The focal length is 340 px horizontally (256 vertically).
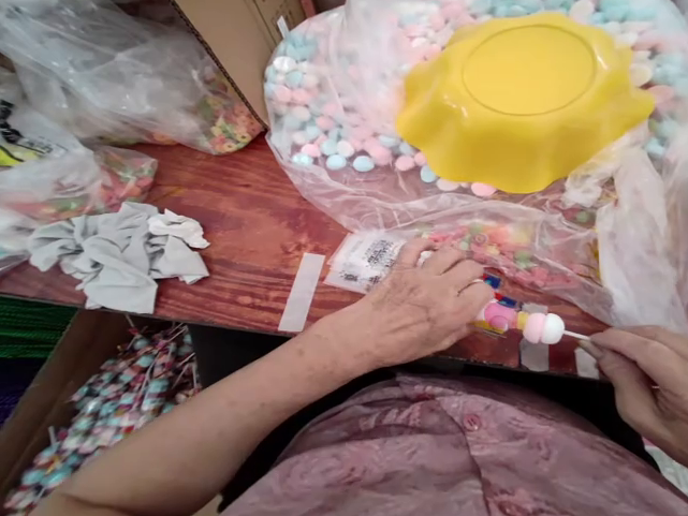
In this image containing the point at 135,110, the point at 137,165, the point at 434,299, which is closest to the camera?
the point at 434,299

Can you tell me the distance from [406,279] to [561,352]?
6.78 inches

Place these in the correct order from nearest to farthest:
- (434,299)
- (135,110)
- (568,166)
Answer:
(434,299) → (568,166) → (135,110)

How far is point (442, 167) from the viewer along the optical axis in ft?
1.107

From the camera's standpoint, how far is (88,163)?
0.389m

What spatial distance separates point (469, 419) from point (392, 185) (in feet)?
0.975

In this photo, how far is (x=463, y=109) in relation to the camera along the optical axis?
0.268 m

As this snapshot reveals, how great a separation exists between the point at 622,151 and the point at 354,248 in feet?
0.956

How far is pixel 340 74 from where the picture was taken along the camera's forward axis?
1.128 feet

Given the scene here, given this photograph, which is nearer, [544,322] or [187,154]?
[544,322]

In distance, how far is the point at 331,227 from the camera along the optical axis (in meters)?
0.390

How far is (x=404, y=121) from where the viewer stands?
1.083ft

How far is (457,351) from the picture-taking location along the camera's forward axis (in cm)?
32.0

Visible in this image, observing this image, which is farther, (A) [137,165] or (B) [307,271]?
(A) [137,165]

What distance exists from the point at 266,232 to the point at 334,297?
0.419ft

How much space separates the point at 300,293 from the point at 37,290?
12.23 inches

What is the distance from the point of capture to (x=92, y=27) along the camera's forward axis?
12.04 inches

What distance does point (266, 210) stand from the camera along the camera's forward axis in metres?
0.416

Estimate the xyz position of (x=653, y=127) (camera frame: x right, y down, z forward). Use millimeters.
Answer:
(319, -175, 279)

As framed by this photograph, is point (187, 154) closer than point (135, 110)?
No

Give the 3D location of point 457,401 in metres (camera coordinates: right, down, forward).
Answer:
(0.090, 0.143, 0.279)

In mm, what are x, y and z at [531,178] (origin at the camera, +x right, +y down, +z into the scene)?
(190, -104, 304)

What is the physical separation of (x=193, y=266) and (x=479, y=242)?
304mm
